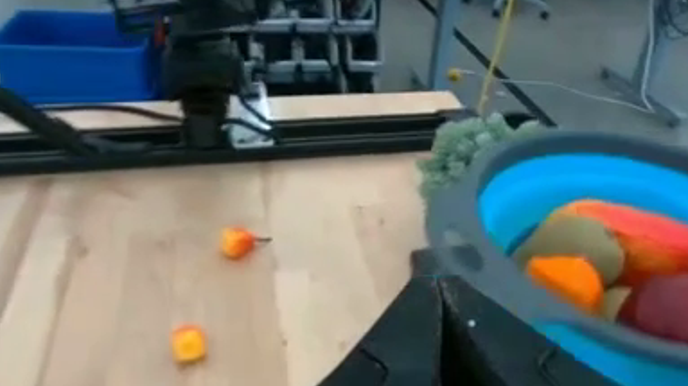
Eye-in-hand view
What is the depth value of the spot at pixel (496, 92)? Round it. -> 315 cm
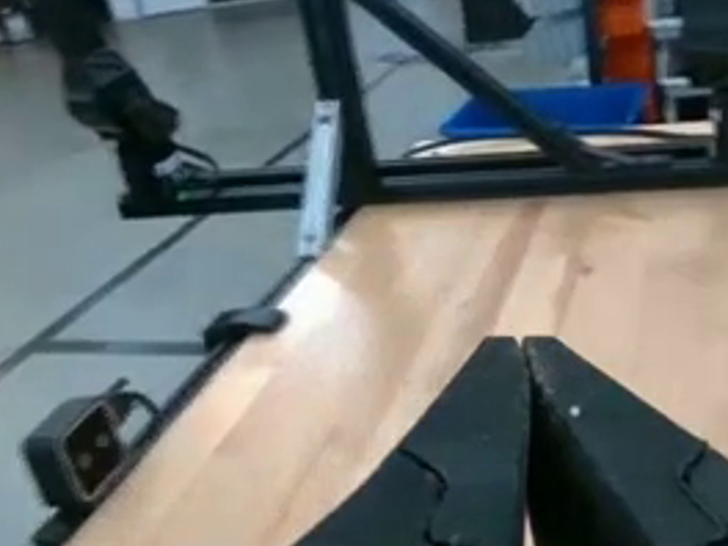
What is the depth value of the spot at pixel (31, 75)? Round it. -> 559 cm
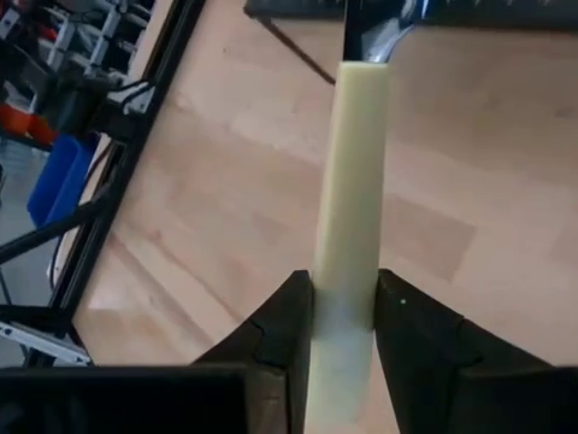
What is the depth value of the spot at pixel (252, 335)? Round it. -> 7 cm
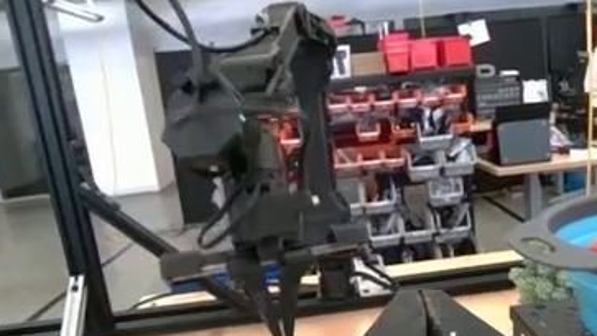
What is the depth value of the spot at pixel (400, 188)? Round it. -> 254 cm
